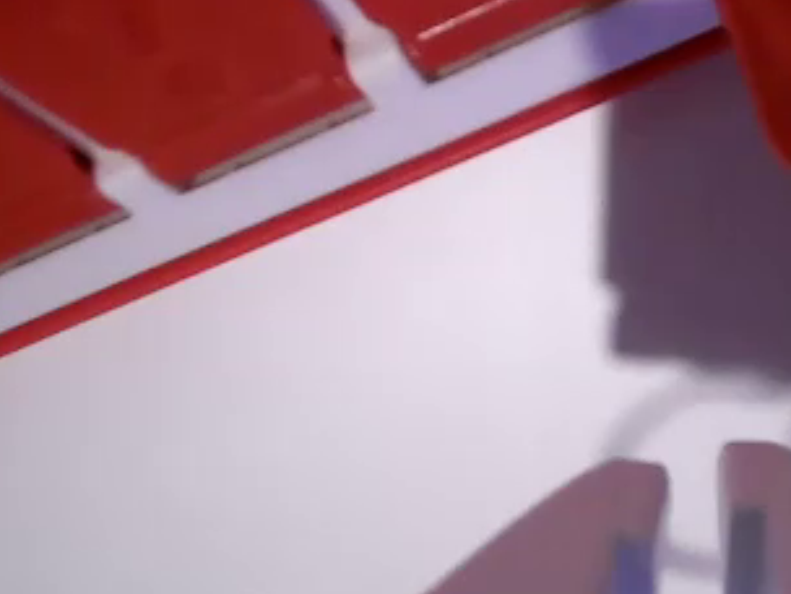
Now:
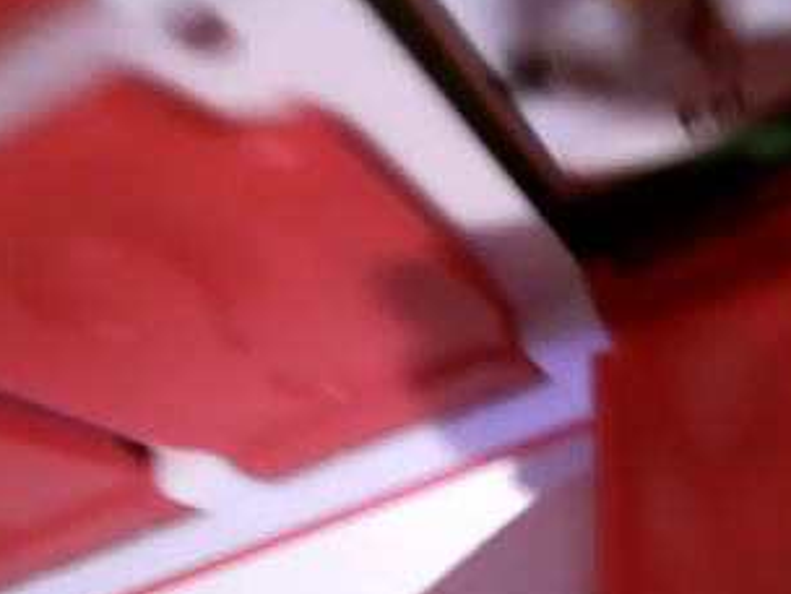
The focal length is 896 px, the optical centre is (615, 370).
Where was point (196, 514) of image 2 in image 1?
[379, 116]
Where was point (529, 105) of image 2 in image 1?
out of view
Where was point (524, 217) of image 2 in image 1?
out of view
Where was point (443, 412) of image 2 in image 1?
[576, 21]
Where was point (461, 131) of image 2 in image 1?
out of view
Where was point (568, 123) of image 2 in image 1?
out of view
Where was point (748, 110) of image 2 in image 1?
out of view
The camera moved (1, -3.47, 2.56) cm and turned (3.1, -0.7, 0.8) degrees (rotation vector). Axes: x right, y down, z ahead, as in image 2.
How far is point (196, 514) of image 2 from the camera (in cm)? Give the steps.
Same point in image 1: (379, 116)
Lens distortion: small
With the camera's turn undone = (379, 116) rotated by (-3.1, 0.7, -0.8) degrees = (391, 172)
Disparity in y = 172 - 514 = -342 px
Pixels from centre = 172 - 370 = -198 px
Depth = (focal length * move down - pixels from centre * move ahead) / disparity = (896 * (-3.47) - (-198) * 2.56) / (-342) = (-3109.12 - (-506.88)) / (-342) = -2602.24 / (-342) = 7.6 cm
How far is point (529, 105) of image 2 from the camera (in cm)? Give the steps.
Same point in image 1: out of view, so can't triangulate
Depth by eye ~ 5.6 cm
